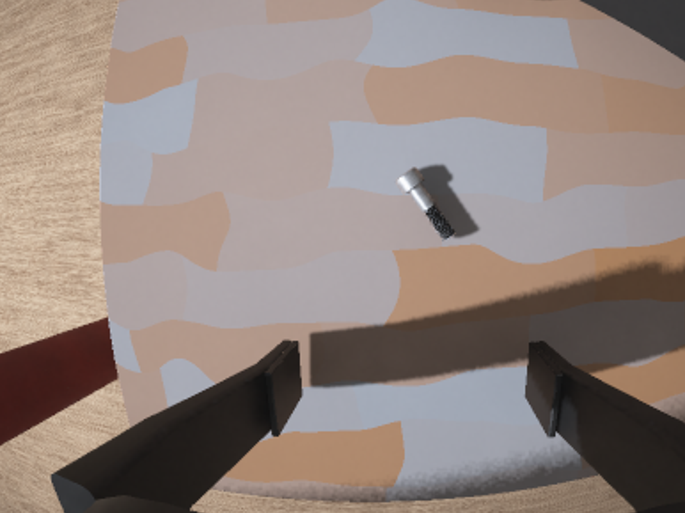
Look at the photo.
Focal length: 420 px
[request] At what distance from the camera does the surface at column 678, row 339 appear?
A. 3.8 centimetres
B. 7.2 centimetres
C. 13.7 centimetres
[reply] C. 13.7 centimetres
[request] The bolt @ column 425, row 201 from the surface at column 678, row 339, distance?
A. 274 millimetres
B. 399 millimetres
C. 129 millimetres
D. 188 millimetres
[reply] C. 129 millimetres
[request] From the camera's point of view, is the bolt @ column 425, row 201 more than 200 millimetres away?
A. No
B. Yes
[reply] A. No
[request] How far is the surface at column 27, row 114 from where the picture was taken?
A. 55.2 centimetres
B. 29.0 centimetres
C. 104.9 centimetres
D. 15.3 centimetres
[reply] C. 104.9 centimetres
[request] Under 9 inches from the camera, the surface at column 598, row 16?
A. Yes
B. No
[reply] A. Yes
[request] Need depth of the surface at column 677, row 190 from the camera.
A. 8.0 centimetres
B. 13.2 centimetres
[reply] B. 13.2 centimetres
